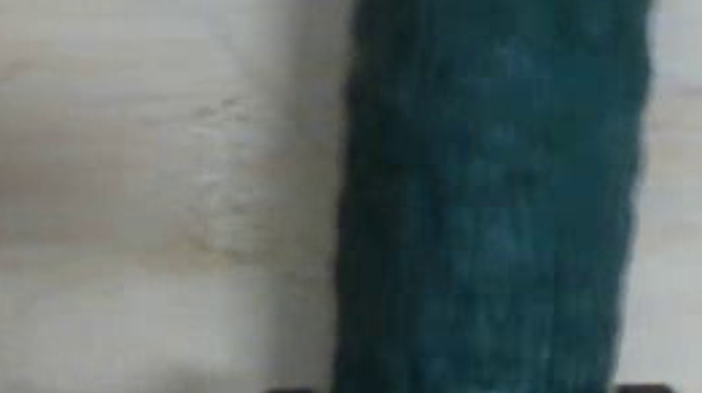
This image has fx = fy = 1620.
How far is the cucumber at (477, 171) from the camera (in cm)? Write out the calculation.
Physical size ≈ 3.5 cm
Edges: (342, 157), (634, 189)
Apparent size = sqrt((634 - 342)^2 + (189 - 157)^2) = 294 px
Distance = focal length * physical size / apparent size = 1620 * 3.5 / 294 = 19.3 cm
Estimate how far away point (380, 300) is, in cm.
18.9
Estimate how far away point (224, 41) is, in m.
0.237
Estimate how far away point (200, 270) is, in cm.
23.2
